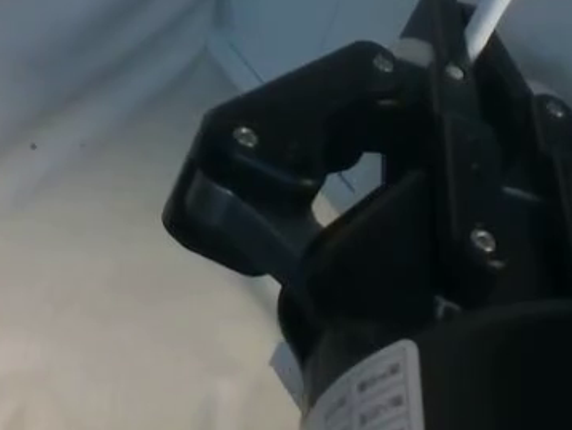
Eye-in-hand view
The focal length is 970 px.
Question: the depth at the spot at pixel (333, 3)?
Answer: about 470 millimeters

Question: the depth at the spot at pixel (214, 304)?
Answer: about 772 millimeters

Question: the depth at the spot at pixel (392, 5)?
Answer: about 431 millimeters

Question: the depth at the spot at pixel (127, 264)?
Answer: about 684 millimeters

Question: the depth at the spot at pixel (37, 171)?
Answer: about 582 millimeters

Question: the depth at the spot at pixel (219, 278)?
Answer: about 750 millimeters

